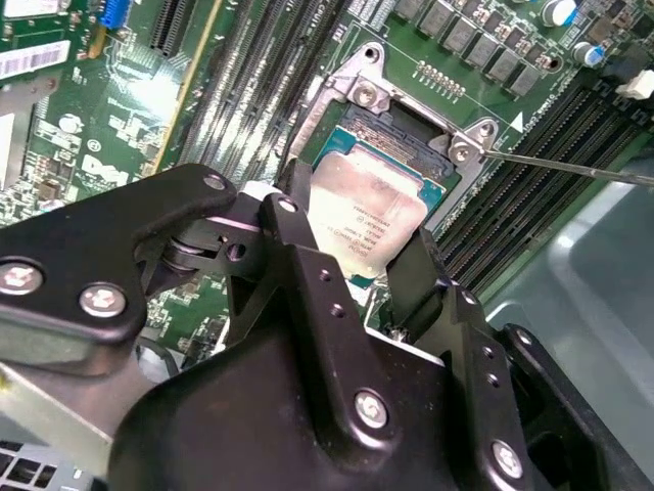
the cpu at (368, 209) z-depth (millimeters):
142
the socket at (396, 129) z-depth (millimeters):
163
depth reading for pixel (151, 116) (millimeters):
164
